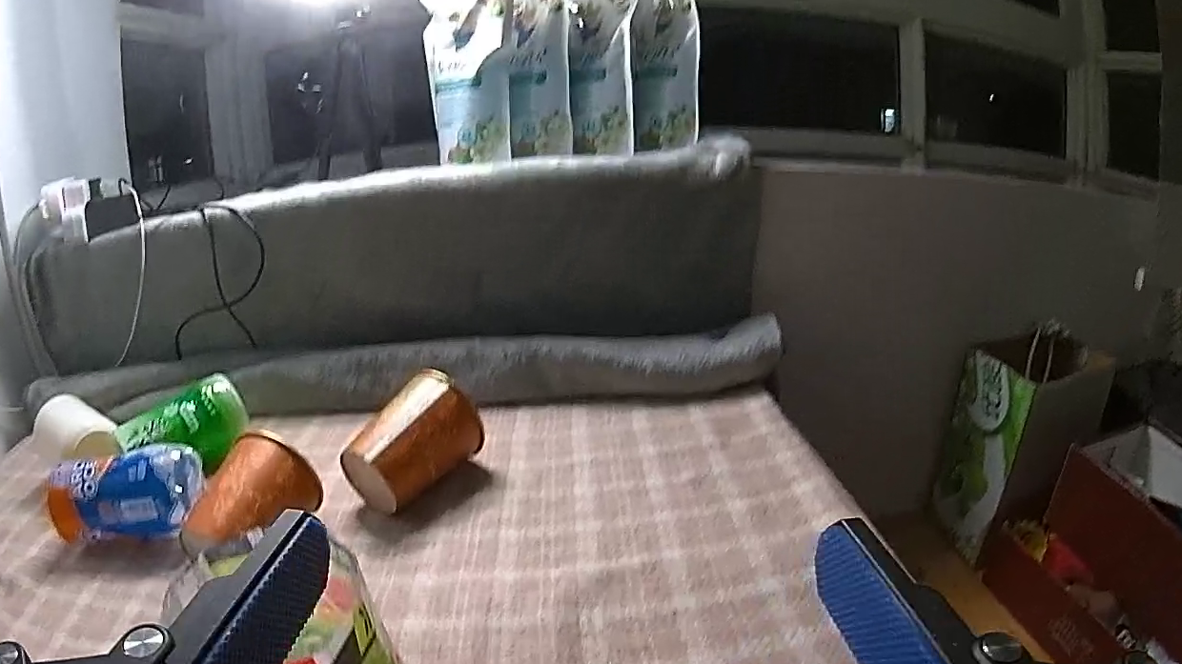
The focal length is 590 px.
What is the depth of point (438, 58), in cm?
57.8
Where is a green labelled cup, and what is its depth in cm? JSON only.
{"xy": [208, 414], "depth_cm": 41.3}
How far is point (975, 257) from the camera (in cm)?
52.4
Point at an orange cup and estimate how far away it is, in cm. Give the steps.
Pixel: (430, 427)
Endpoints: (381, 410), (441, 476)
Span in the image = √((441 - 381)² + (476 - 410)²) = 89 px
True span ≈ 5.9 cm
Distance = focal length × true span / span in the image = 590 × 5.9 / 89 = 39.1 cm
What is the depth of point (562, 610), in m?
0.28
